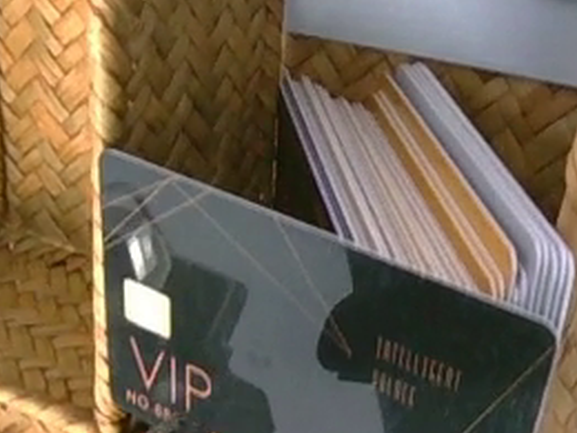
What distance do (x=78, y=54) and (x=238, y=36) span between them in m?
0.064

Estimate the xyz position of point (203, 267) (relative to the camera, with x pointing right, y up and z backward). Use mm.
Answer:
(-14, -9, -161)

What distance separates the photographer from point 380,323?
0.474 feet

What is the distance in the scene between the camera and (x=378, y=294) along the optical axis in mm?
143

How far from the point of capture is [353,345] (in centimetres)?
14.8

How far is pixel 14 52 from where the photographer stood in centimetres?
25.9

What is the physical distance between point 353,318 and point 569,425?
0.170 ft

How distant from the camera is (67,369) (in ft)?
0.728

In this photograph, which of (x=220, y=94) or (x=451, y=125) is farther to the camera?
(x=220, y=94)

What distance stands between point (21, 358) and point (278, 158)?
2.95 inches

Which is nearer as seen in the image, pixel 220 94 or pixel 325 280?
pixel 325 280

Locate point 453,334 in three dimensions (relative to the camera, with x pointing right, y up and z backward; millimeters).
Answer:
(24, -17, -138)

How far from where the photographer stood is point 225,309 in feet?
0.528

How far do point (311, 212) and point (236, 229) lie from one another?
2.5cm

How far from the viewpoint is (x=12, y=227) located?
0.281 meters

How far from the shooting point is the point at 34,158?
0.270 m

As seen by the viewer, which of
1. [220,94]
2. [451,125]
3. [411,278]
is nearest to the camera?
[411,278]

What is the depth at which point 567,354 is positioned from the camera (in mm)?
153

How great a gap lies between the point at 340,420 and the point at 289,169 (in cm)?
6.4

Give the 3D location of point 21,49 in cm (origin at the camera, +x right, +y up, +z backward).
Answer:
(-6.6, 4.1, -25.8)

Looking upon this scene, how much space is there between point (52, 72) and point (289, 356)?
12.8 cm

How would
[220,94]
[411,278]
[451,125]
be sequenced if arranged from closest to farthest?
1. [411,278]
2. [451,125]
3. [220,94]
